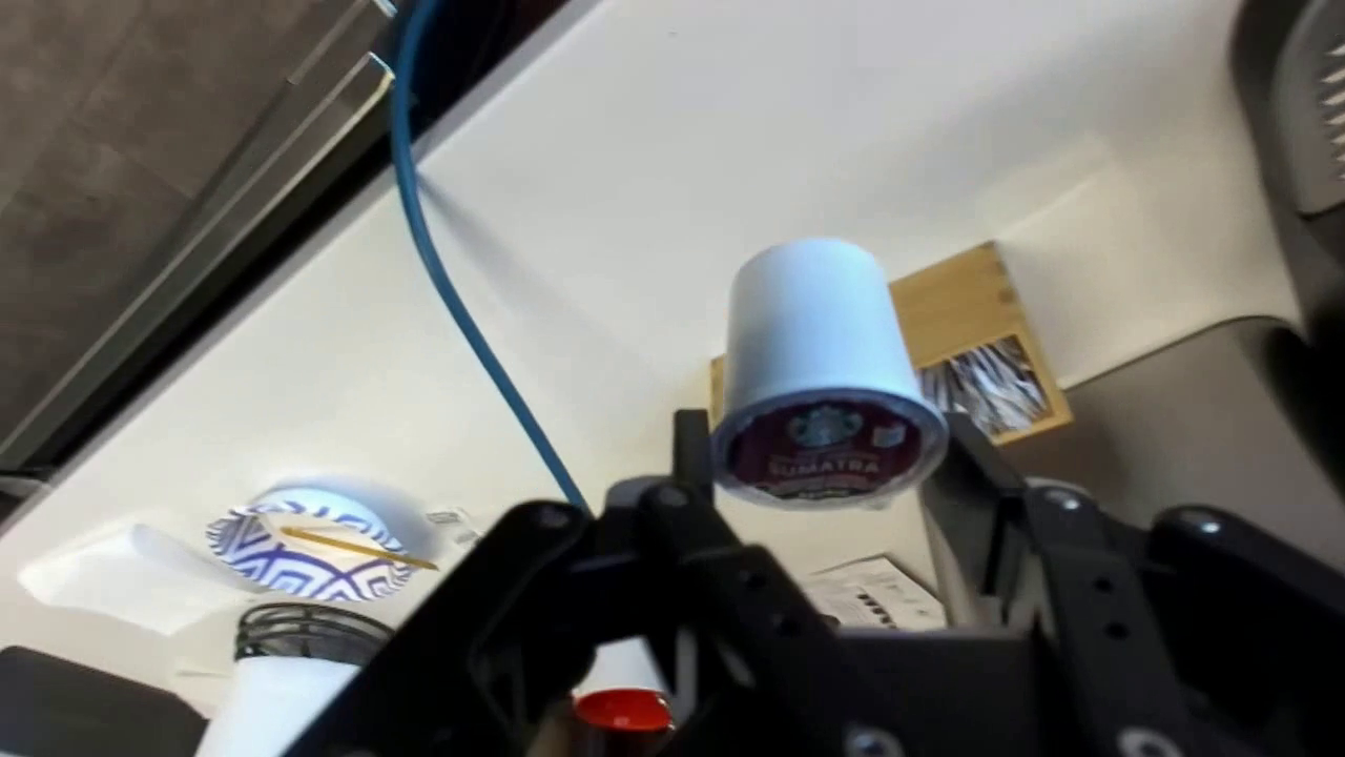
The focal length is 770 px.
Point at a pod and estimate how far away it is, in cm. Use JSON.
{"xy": [820, 327], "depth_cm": 15.7}
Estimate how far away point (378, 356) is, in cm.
48.6
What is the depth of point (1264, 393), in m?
0.414
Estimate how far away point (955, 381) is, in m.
0.394
